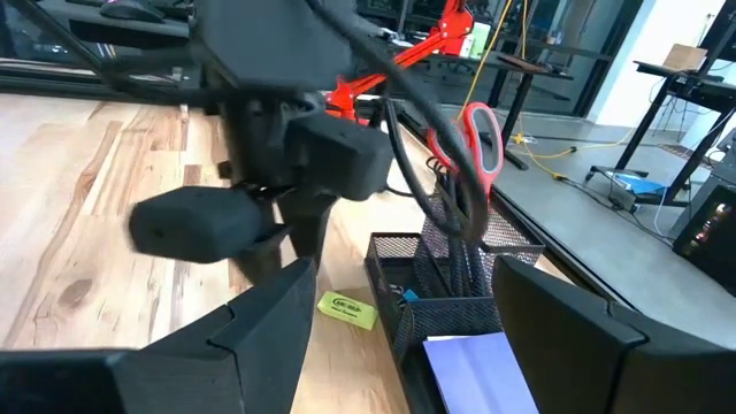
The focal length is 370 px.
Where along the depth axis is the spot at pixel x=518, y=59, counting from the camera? That's 282.2 cm.
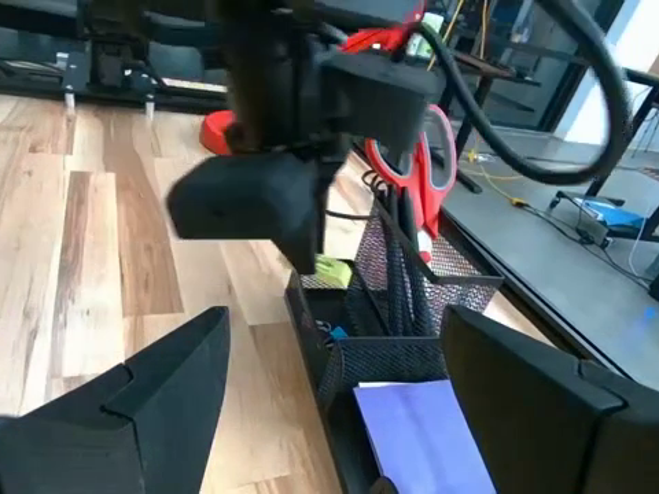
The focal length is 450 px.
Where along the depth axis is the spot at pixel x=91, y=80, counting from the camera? That's 62.3 cm.
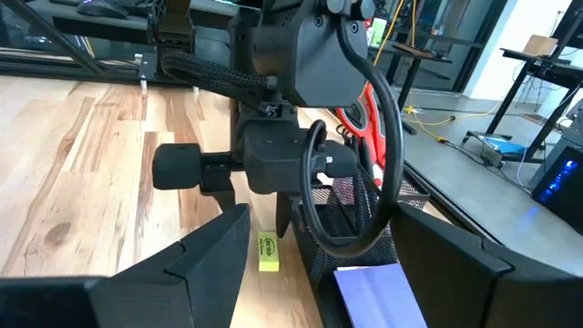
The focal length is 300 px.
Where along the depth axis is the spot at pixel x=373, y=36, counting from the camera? That's 248.4 cm.
